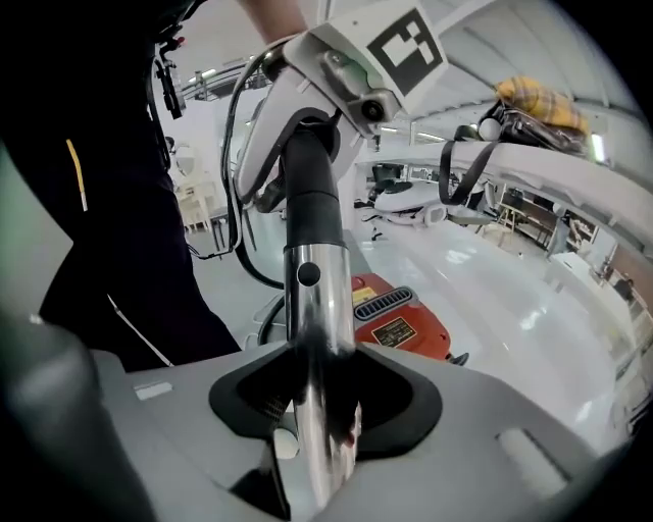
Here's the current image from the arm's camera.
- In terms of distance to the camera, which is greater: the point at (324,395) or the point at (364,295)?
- the point at (364,295)
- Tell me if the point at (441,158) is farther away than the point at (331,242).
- yes
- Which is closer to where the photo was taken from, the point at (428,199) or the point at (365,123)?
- the point at (365,123)
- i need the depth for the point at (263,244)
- ~157.9 cm
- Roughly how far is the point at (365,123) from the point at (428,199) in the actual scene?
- ~85.7 cm
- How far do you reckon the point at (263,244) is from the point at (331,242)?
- ~165.8 cm
